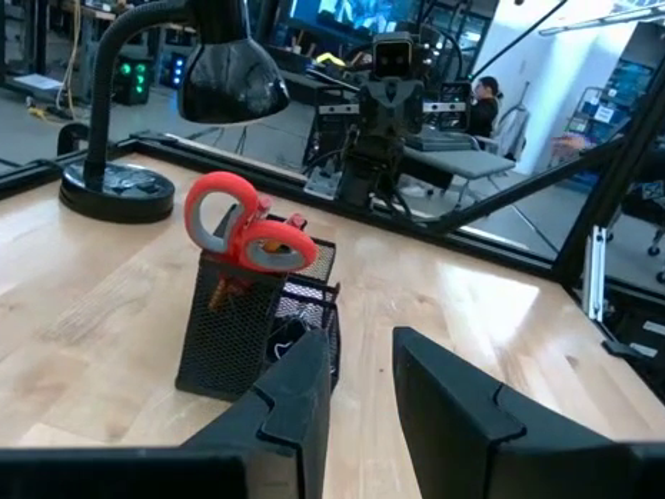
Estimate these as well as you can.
> Check whether the red-handled scissors lies right of the TCP.
a: Yes
b: No
b
> how far in front of the tool tip is the red-handled scissors, along the approach
a: 13cm
b: 8cm
c: 21cm
d: 34cm
a
